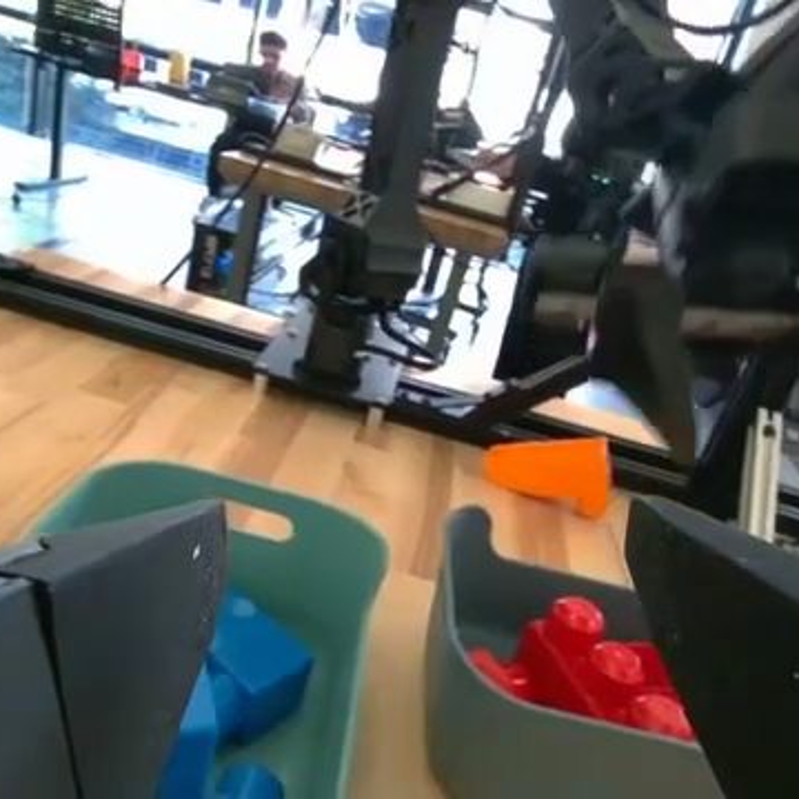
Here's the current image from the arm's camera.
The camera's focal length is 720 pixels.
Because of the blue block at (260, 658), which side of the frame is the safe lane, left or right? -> right
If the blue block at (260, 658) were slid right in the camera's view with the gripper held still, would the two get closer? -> yes
